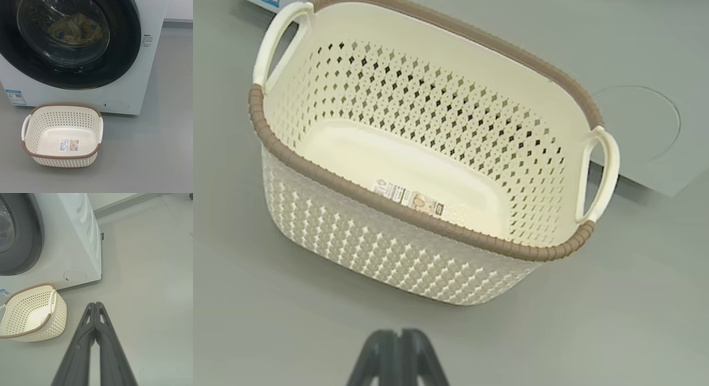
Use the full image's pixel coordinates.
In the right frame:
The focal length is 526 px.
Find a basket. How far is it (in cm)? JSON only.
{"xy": [401, 242], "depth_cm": 41.1}
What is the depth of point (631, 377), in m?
0.526
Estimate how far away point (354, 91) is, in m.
0.547
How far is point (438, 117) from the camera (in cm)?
55.3
